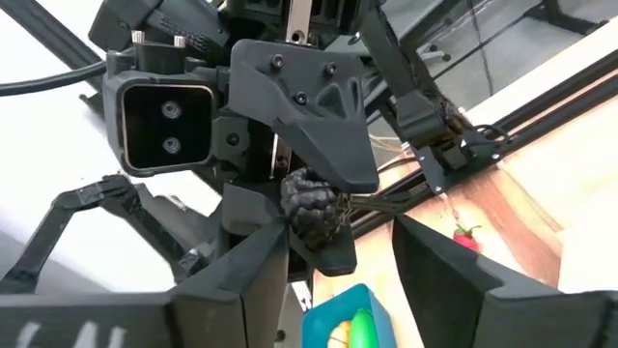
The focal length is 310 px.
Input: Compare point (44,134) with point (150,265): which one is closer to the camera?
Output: Point (44,134).
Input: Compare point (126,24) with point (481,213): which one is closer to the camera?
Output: Point (126,24).
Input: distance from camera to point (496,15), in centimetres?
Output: 276 centimetres.
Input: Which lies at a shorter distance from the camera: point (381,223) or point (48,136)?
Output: Point (381,223).
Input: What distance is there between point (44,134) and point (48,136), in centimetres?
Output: 3 centimetres.
